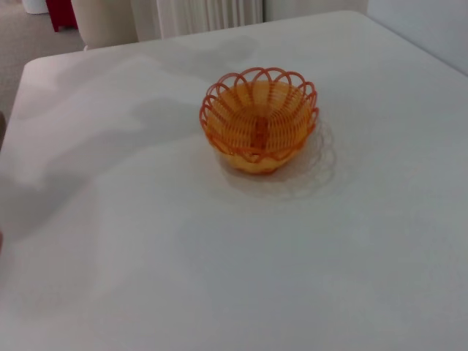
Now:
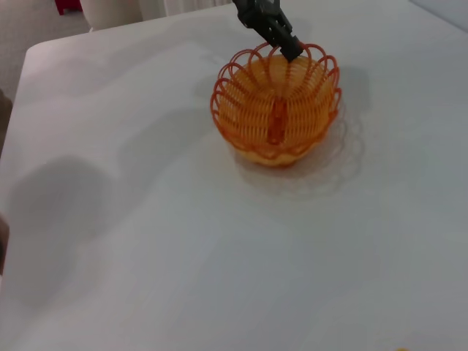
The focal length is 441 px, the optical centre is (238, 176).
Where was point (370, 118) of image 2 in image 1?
[346, 131]
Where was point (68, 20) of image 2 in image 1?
[63, 37]
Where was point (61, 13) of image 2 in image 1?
[56, 30]
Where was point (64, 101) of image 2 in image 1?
[60, 113]
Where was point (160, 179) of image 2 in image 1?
[150, 185]
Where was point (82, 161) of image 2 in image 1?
[77, 168]
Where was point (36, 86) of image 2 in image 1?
[33, 99]
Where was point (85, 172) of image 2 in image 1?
[79, 178]
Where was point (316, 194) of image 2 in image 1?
[295, 198]
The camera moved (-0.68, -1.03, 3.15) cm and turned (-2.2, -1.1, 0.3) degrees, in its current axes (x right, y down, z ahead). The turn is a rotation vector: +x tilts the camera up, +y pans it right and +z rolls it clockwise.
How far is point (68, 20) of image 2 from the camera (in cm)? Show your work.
Match in image 1: (63, 37)
Lens distortion: small
With the camera's turn undone = (63, 37) rotated by (2.2, 1.1, -0.3) degrees = (70, 20)
Disparity in x = 70 - 68 = 2 px, too small to triangulate
Estimated depth ≈ 268.7 cm
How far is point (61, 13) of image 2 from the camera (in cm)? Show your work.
Match in image 1: (56, 30)
Lens distortion: small
With the camera's turn undone = (56, 30) rotated by (2.2, 1.1, -0.3) degrees = (63, 13)
Disparity in x = 63 - 61 = 2 px, too small to triangulate
Estimated depth ≈ 276.4 cm
